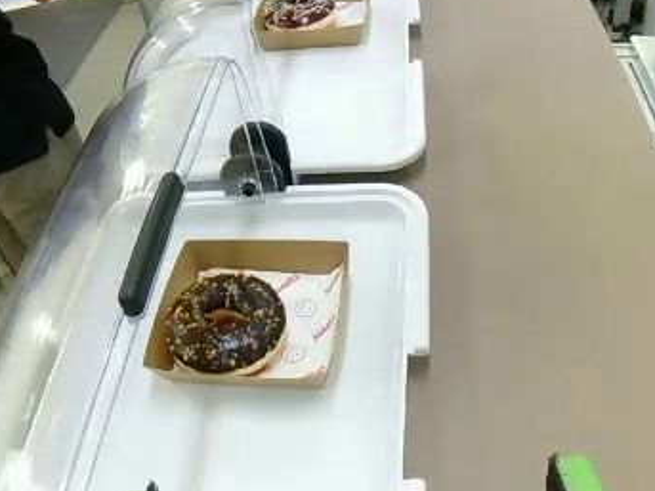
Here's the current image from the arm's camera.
Operator: Before the grasp: does the chocolate donut at (226, 325) fit within a 0.2 m grip aperture? Return a boolean.
Robot: True
Operator: Find the true width of the box at (293, 256). No need to be exact.
Robot: The box at (293, 256) is roughly 0.15 m across.
Operator: how far away is the chocolate donut at (226, 325) from the camera in this shot
No need to be exact.
Robot: From the viewpoint of this photo, the chocolate donut at (226, 325) is 0.52 m away.
